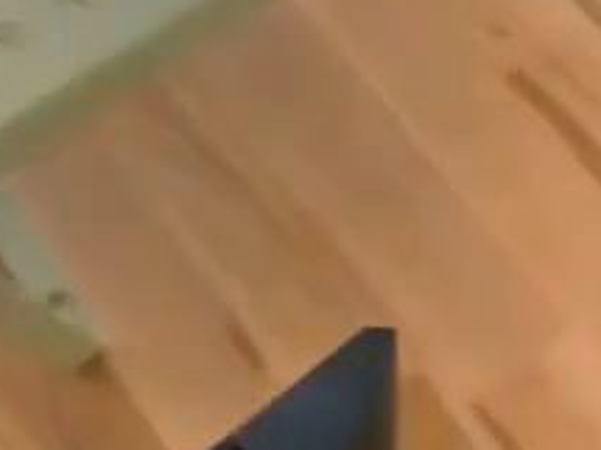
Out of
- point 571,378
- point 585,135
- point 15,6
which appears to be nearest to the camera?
point 15,6

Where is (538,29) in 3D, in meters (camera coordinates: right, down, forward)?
(0.094, -0.077, 0.344)

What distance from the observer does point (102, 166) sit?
35.1 cm

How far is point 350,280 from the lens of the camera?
325mm

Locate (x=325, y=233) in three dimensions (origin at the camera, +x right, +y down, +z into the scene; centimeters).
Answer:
(1.1, 0.3, 33.1)

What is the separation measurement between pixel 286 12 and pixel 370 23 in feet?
0.11

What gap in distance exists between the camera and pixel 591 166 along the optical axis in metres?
0.33

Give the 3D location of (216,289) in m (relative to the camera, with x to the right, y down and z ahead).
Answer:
(-0.028, 0.023, 0.331)

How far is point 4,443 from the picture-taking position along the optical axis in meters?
0.32

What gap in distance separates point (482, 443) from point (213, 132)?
15.1cm

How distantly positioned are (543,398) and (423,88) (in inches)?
4.90

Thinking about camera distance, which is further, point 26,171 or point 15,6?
point 26,171

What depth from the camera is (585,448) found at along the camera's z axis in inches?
11.65

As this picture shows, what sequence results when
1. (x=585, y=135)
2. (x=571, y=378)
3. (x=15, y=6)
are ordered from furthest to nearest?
(x=585, y=135), (x=571, y=378), (x=15, y=6)

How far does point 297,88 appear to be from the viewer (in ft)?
1.15

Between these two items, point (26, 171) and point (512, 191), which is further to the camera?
point (26, 171)

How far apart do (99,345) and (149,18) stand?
6.58 inches

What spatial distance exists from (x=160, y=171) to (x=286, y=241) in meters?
0.06

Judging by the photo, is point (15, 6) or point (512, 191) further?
point (512, 191)

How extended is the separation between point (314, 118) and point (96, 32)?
163 millimetres

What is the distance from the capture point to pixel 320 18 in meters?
0.36

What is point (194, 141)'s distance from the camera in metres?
0.35

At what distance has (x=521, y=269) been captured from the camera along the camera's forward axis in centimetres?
31.7
